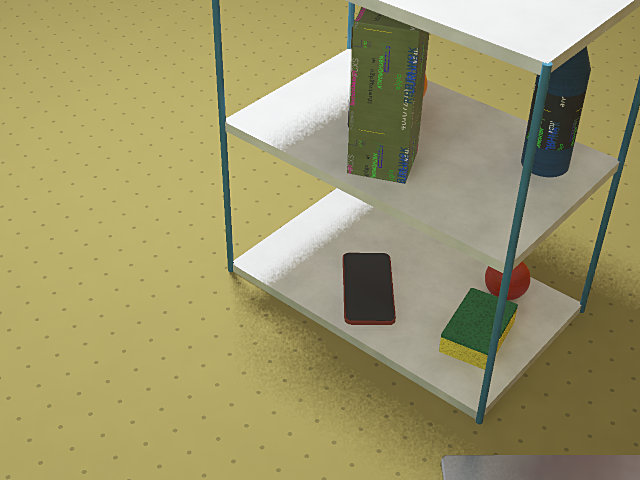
distance camera to the surface at 569,84 (m)	1.091
nearer to lens (the surface at 341,47 / the sponge seen at 475,328)	sponge seen at 475,328
the phone seen at 368,289 depth (from camera) (m)	1.369
camera-to-surface at 524,471 distance (m)	1.141
true distance the sponge seen at 475,328 to the box seen at 385,96 (m)	0.363
